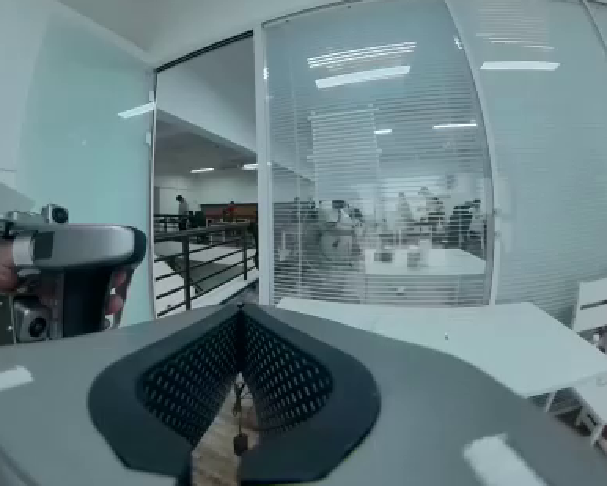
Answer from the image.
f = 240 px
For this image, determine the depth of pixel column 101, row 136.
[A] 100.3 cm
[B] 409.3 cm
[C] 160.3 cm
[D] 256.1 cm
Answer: A
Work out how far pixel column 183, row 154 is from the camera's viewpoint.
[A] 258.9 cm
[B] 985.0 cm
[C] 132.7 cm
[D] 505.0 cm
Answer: A
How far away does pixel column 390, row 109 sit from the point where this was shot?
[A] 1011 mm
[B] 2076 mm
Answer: A
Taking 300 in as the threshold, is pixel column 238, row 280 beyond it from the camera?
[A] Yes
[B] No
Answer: B
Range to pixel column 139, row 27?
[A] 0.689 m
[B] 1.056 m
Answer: B
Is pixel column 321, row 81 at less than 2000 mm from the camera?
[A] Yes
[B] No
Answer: A
